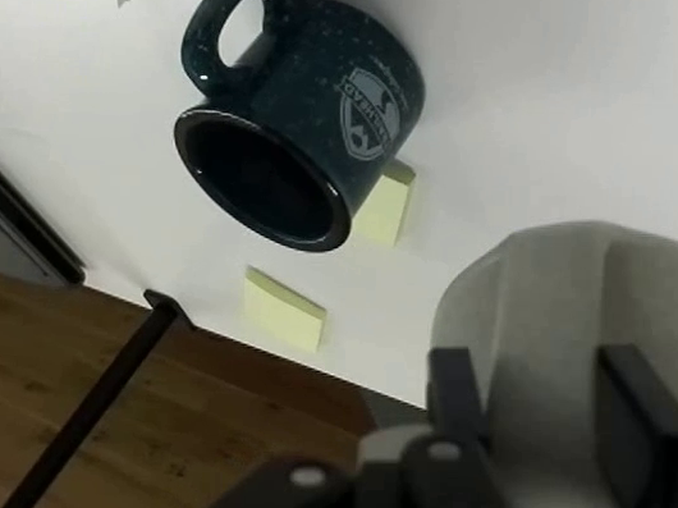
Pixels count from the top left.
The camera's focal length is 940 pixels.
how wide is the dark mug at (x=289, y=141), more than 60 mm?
Yes.
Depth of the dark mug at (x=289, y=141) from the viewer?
438 mm.
